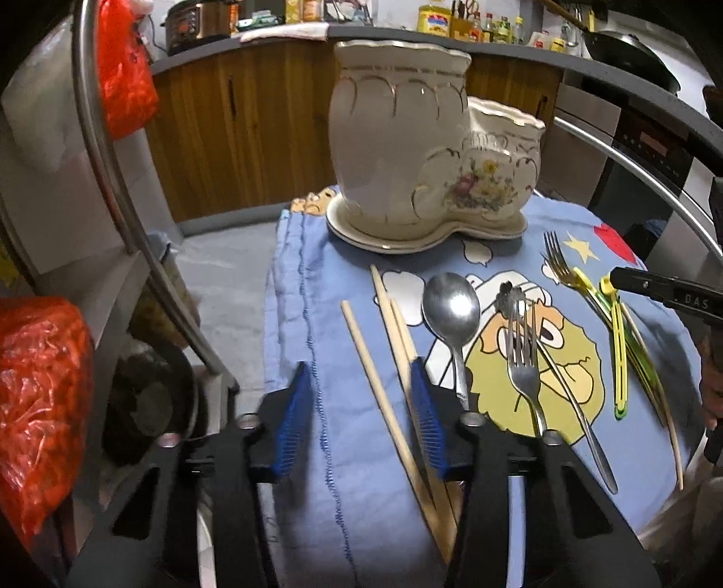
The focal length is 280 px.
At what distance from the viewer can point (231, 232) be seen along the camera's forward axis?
108.3 cm

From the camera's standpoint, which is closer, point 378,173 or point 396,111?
point 396,111

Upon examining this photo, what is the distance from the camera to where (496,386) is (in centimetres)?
14.3

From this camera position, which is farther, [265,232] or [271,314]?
[265,232]

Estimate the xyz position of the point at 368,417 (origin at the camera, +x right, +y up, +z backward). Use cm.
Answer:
(0.3, -5.8, -12.9)

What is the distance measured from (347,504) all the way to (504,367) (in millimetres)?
118

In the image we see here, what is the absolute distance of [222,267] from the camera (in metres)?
0.940

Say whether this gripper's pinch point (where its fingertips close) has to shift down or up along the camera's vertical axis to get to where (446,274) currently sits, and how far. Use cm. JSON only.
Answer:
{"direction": "up", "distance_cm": 5.1}

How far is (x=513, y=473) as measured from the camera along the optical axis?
0.062 m

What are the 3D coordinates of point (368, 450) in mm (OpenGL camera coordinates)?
(3, -71, -117)

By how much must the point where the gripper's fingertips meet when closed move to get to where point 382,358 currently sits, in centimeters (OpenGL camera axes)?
(1.2, 0.1, -2.3)

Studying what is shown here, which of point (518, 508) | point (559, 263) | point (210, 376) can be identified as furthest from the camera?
point (210, 376)

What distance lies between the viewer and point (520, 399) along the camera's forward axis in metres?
0.136

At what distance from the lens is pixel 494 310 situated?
0.179 metres

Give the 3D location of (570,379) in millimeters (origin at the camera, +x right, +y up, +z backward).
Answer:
(139, -54, -141)

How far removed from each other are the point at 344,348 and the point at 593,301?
0.219 meters

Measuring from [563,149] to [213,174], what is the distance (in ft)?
3.758

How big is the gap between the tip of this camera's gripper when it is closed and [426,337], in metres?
0.053

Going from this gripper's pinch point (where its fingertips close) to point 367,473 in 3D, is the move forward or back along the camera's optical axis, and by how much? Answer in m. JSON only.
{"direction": "back", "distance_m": 0.021}

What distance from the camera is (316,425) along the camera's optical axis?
0.123m

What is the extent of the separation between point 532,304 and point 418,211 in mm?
113

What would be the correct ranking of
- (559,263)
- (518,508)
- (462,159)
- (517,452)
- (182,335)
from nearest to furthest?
(517,452) → (518,508) → (462,159) → (559,263) → (182,335)

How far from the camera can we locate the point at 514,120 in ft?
0.455

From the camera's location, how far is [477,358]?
0.511 ft

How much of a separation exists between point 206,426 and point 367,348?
50.0 cm

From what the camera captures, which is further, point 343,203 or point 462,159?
point 343,203

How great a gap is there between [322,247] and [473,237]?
0.132 metres
